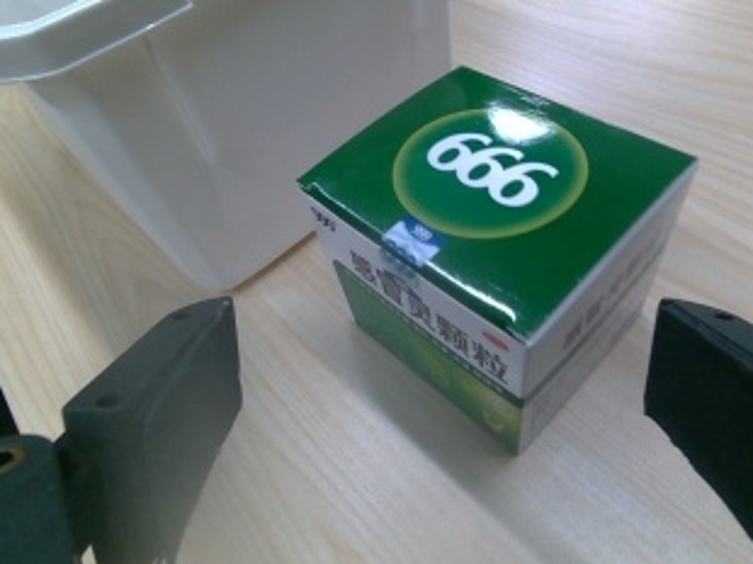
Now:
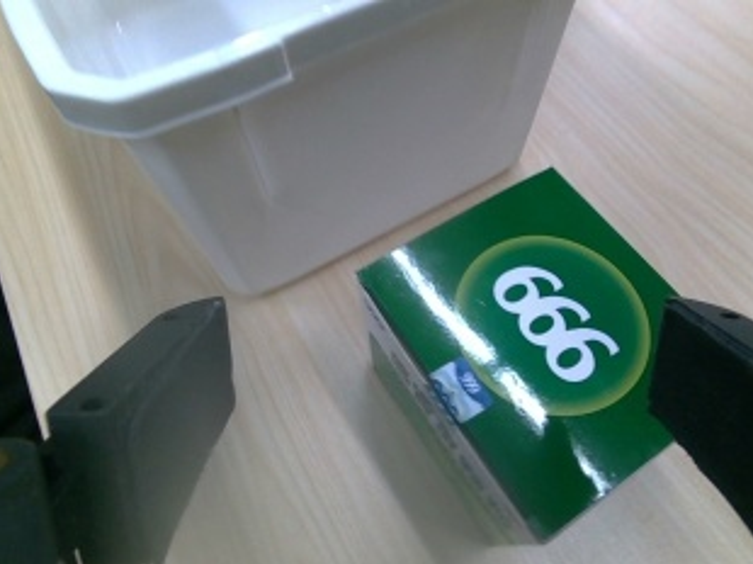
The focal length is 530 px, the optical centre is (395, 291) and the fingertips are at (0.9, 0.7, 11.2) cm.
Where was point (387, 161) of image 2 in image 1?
[317, 118]
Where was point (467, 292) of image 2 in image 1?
[403, 167]
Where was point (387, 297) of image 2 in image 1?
[331, 191]
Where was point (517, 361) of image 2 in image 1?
[462, 203]
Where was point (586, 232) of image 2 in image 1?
[502, 98]
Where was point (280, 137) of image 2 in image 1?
[202, 82]
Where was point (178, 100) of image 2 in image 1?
[87, 31]
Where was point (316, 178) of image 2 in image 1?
[252, 136]
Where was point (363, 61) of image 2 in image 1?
out of view
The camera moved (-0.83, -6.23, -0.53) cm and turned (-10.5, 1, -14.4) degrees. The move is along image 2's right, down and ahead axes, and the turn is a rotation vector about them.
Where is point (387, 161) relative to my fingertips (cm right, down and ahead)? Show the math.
Match in image 1: (317, 118)
Lens distortion: small
Without the rotation = (317, 118) rotated by (10.5, -1, 14.4) degrees = (363, -14)
Parallax in y = -14 - 161 = -175 px
Pixels from centre = -14 - 291 = -305 px
Depth = (focal length × move down - pixels from centre × move ahead) / parallax = (530 × (-6.23) - (-305) × (-0.53)) / (-175) = (-3301.9 - 161.65) / (-175) = -3463.55 / (-175) = 19.8 cm
Right of the camera = (x - centre x) × depth / focal length = (387 - 395) × 19.8 / 530 = -0.3 cm
Down from the camera = (y - centre y) × depth / focal length = (161 - 291) × 19.8 / 530 = -4.9 cm
From the fingertips = (right, down, depth) - fingertips = (-0.3, -4.9, 19.8) - (0.9, 0.7, 11.2) = (-1.2, -5.6, 8.6) cm
Between the fingers? no
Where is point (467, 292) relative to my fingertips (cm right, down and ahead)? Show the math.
Match in image 1: (403, 167)
Lens distortion: small
Without the rotation = (403, 167) rotated by (10.5, -1, 14.4) degrees = (439, 65)
Parallax in y = 65 - 292 = -227 px
Pixels from centre = 65 - 291 = -226 px
Depth = (focal length × move down - pixels from centre × move ahead) / parallax = (530 × (-6.23) - (-226) × (-0.53)) / (-227) = (-3301.9 - 119.78) / (-227) = -3421.68 / (-227) = 15.1 cm
Right of the camera = (x - centre x) × depth / focal length = (467 - 395) × 15.1 / 530 = 2.1 cm
Down from the camera = (y - centre y) × depth / focal length = (292 - 291) × 15.1 / 530 = 0.0 cm
From the fingertips = (right, down, depth) - fingertips = (2.1, 0.0, 15.1) - (0.9, 0.7, 11.2) = (1.2, -0.7, 3.9) cm
Between the fingers? no
